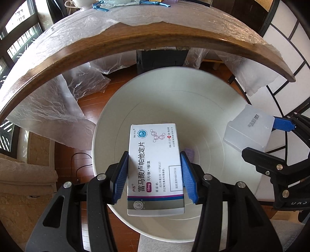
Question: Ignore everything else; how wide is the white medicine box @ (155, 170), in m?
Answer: That'd be about 0.043 metres.

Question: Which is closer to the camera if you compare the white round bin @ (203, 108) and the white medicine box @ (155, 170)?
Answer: The white medicine box, I think.

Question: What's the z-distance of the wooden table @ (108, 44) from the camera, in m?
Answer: Approximately 0.067 metres.

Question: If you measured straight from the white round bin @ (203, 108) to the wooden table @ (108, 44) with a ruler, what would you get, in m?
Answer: Somewhere around 0.197 metres.

